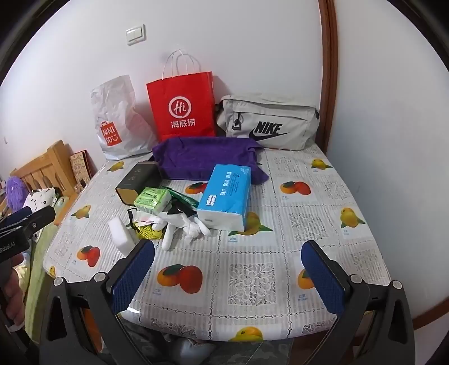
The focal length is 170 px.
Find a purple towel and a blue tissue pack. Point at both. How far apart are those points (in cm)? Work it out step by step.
Purple towel: pixel (181, 157), depth ≈ 57.2 cm
Blue tissue pack: pixel (222, 208), depth ≈ 31.6 cm
Gap in the image plane ≈ 20.9 cm
Depth gap = 57.2 − 31.6 = 25.6 cm
Straight-line distance = √(gap in the image plane² + depth gap²) = √(20.9² + 25.6²) = 33.0 cm
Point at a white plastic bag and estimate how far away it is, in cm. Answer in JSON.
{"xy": [123, 133], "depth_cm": 52.0}
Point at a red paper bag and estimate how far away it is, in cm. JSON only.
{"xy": [183, 105], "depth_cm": 55.0}
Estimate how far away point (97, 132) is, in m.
0.535
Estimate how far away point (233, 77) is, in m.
0.591
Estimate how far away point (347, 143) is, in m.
0.559
